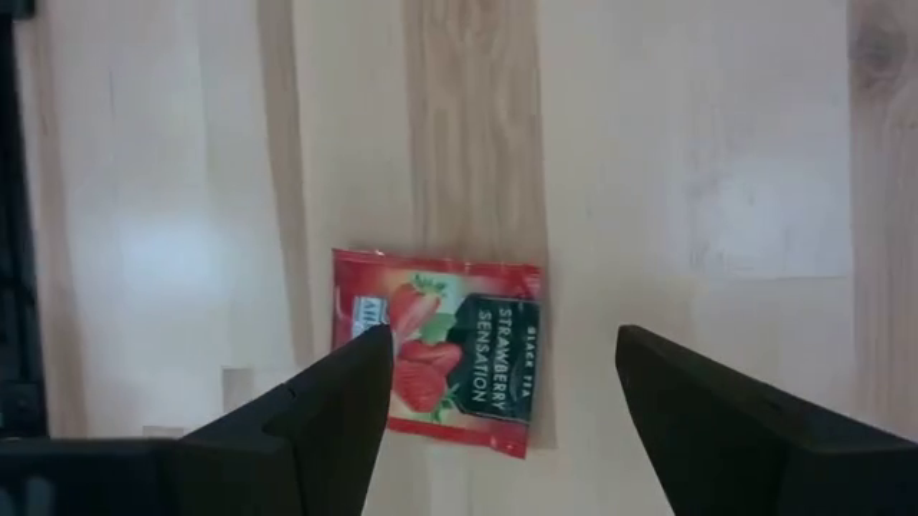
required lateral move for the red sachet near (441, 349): left
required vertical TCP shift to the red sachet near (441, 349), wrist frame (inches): down by 1.1
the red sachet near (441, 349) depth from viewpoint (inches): 6.2
